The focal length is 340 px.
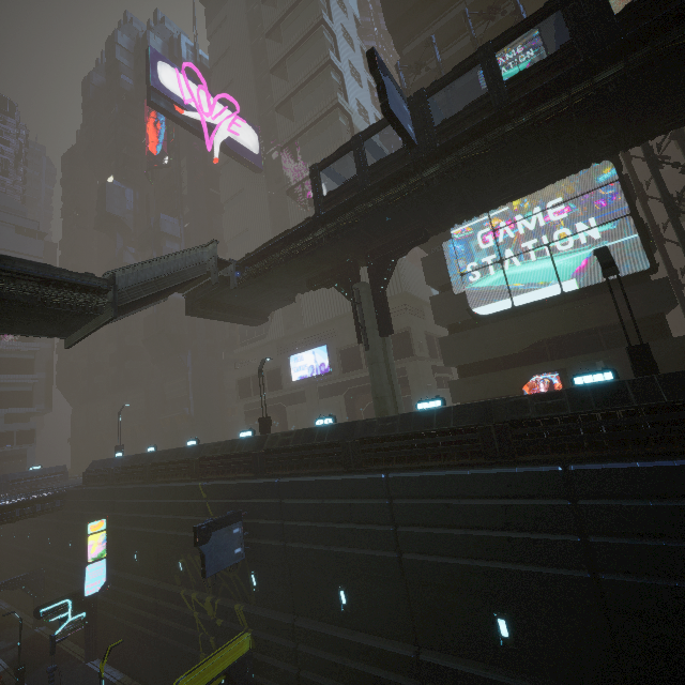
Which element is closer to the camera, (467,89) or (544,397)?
(544,397)

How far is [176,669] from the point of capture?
20.1 metres

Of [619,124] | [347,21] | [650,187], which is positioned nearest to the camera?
[619,124]

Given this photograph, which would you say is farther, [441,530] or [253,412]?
[253,412]

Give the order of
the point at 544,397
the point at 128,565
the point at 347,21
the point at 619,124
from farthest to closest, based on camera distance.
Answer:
the point at 347,21 → the point at 128,565 → the point at 619,124 → the point at 544,397

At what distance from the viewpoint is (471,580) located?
11148mm

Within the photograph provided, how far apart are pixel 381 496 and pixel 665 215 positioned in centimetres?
6485

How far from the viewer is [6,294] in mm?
12180

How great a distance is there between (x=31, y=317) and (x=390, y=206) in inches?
620

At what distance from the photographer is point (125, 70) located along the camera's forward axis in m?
66.6

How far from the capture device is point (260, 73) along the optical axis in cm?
4556

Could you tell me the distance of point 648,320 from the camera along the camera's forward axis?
18.4m

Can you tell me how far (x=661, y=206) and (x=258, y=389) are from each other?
211 ft

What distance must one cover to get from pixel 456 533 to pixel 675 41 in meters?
16.6

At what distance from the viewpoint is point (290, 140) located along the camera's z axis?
135 feet

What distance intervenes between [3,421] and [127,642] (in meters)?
55.7

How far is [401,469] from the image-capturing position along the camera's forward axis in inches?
525

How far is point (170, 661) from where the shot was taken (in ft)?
67.1

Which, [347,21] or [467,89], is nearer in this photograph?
[467,89]

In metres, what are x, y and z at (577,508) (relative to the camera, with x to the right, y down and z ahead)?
(6.90, 4.89, 10.06)

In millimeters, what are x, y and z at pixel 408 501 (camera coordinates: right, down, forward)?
(2435, 5881, 12672)

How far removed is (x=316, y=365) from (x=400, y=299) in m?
10.9

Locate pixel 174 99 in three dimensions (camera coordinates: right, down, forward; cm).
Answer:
(-1683, -2446, 3441)
